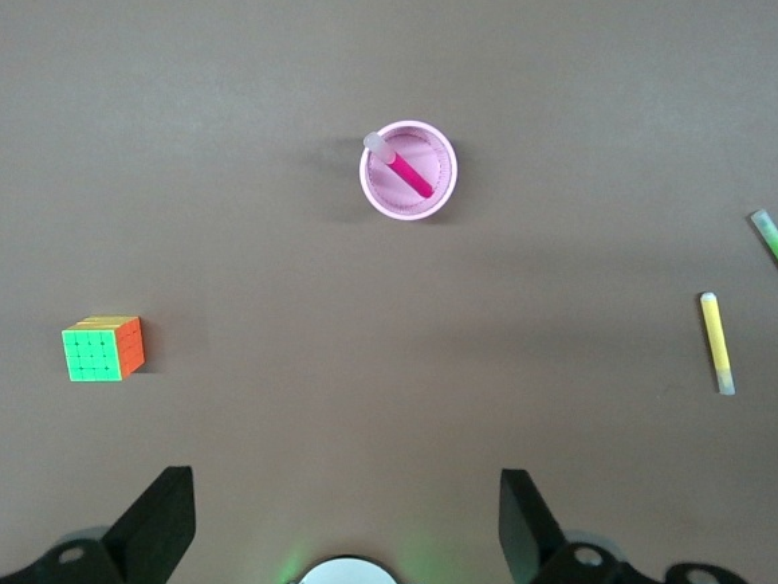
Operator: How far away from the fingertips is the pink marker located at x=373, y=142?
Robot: 360 mm
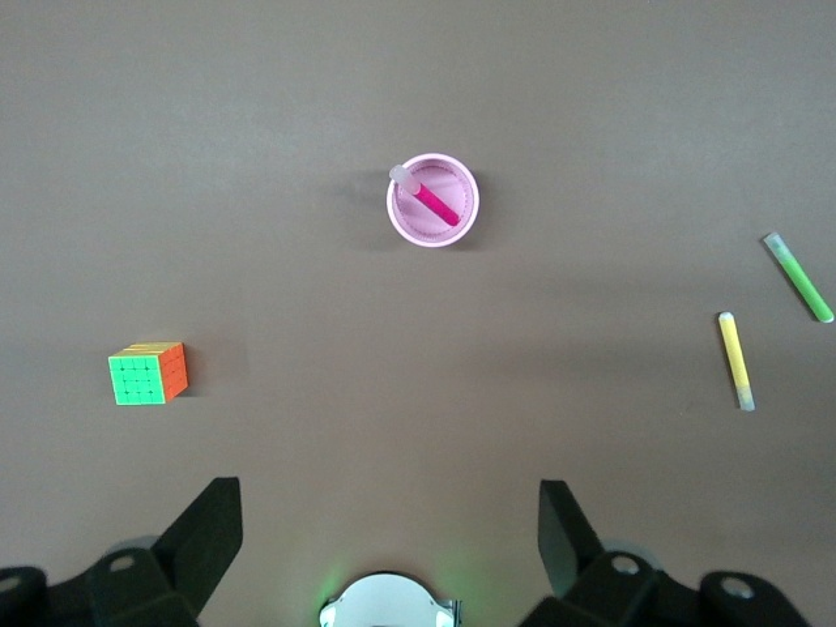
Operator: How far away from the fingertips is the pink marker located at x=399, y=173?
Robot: 370 mm
